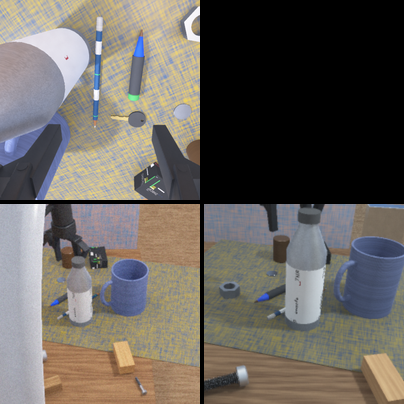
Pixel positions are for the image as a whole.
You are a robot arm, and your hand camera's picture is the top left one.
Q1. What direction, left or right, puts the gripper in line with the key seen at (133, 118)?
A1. Right!

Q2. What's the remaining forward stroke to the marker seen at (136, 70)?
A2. 10.7 centimeters from the fingertips.

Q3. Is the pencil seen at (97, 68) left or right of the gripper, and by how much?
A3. 1.6 centimeters left to line up with the pencil seen at (97, 68).

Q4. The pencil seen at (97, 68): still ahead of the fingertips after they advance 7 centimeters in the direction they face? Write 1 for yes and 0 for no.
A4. 1

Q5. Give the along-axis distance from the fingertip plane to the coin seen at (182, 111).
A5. About 11.9 centimeters along the axis.

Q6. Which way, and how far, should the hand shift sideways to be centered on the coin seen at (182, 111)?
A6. Estimate: 9.7 centimeters right.

